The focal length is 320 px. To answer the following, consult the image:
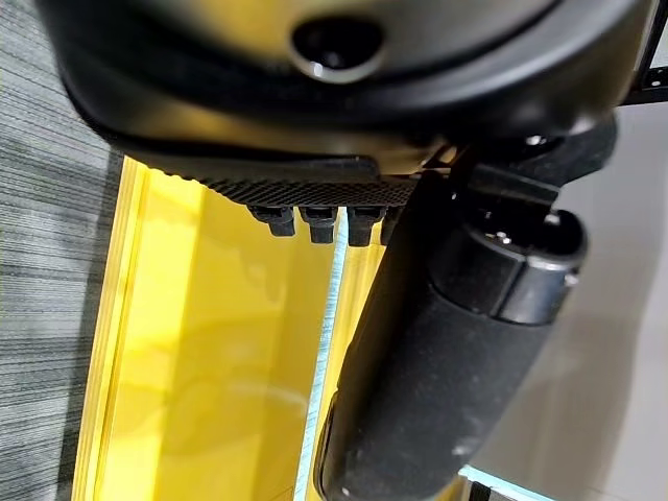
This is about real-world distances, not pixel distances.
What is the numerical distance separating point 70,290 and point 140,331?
21.0 cm

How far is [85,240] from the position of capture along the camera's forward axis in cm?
53.4

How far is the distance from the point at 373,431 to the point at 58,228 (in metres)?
0.638

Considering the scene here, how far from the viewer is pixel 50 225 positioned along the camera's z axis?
49.5cm

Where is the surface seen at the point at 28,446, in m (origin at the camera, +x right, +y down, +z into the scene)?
(-0.521, 0.298, 0.502)

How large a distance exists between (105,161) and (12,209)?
0.488ft

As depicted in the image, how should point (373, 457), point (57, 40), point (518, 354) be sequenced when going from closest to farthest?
1. point (57, 40)
2. point (518, 354)
3. point (373, 457)

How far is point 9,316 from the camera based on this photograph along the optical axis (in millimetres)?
468

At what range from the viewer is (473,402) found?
0.238 feet

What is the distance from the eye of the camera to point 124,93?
4.8 centimetres

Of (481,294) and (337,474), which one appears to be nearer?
(481,294)

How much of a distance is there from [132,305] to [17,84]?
36.2 centimetres

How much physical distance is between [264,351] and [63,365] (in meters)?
0.329

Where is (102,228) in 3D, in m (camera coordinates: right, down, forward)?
(-0.429, -0.060, 0.551)

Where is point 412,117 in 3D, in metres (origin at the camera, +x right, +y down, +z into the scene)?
(0.010, -0.022, 0.049)

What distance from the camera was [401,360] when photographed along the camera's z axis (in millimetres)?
73

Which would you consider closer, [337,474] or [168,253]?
[337,474]

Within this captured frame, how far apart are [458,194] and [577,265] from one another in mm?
26

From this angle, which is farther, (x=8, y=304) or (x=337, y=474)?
(x=8, y=304)

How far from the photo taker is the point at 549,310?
6.4cm

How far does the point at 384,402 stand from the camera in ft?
0.257

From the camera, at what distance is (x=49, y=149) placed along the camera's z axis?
1.578 feet

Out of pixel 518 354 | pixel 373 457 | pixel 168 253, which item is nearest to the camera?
pixel 518 354
